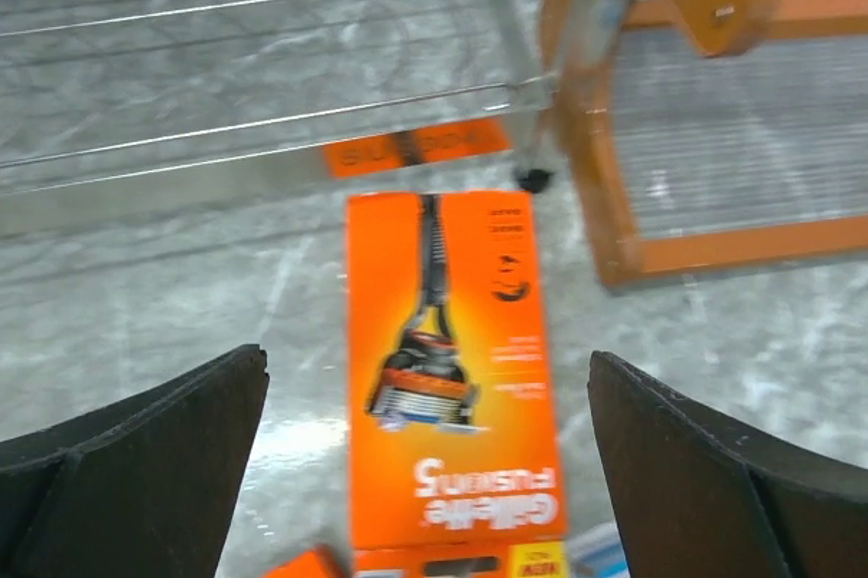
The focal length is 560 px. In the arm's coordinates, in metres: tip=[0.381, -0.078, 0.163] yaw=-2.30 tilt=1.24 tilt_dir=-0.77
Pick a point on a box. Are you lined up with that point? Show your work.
Box: pixel (455, 474)
Spot straight below the gripper: (410, 424)
Gap right in the image ≈ 0.021 m
Gap up in the image ≈ -0.022 m
Image right, in the arm's axes = (cos(yaw), sin(yaw)) = (cos(-2.30), sin(-2.30)) = (-0.666, -0.746)
Image up, in the arm's axes = (-sin(yaw), cos(yaw)) = (0.746, -0.666)
Move = gap right · image right + gap up · image up = 0.021 · (-0.666, -0.746) + (-0.022) · (0.746, -0.666) = (-0.030, -0.001) m
Goal = tip + move = (0.381, -0.078) + (-0.030, -0.001) = (0.351, -0.079) m
Length of the move = √((-0.030)² + (-0.001)²) = 0.030 m
Lined up (within 0.02 m)? 0.030 ≥ 0.02, so no
